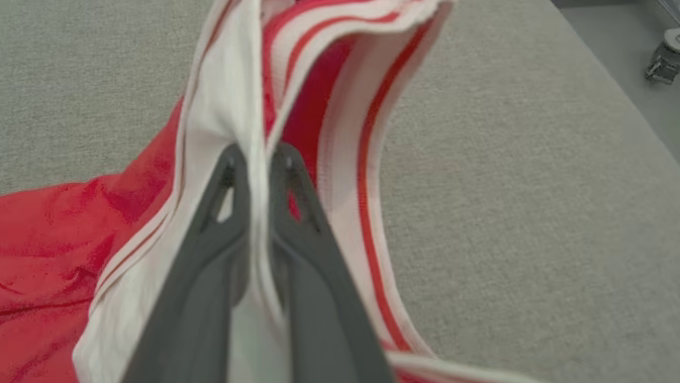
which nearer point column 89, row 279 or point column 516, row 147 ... point column 89, row 279
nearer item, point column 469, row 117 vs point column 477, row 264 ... point column 477, row 264
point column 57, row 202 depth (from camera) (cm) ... 21
